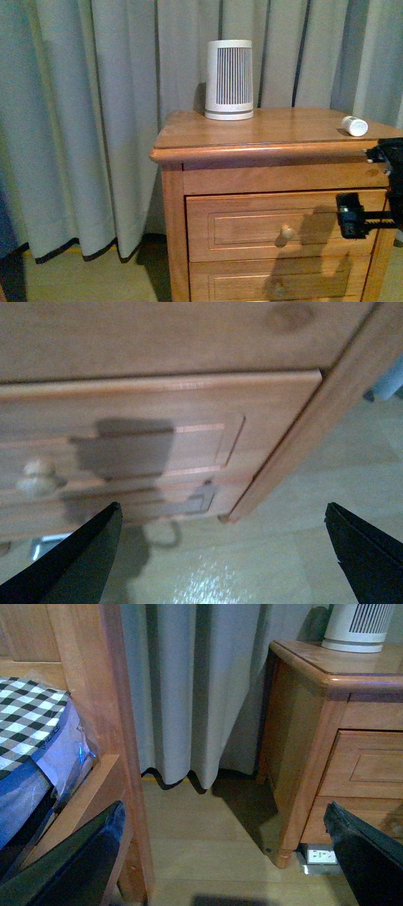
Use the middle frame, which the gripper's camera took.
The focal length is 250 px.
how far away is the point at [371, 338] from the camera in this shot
5.1 inches
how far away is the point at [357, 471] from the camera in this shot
23.5 inches
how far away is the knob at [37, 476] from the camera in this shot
7.3 inches
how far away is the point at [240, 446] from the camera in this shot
8.2 inches
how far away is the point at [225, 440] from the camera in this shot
7.7 inches
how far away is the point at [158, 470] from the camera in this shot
8.5 inches
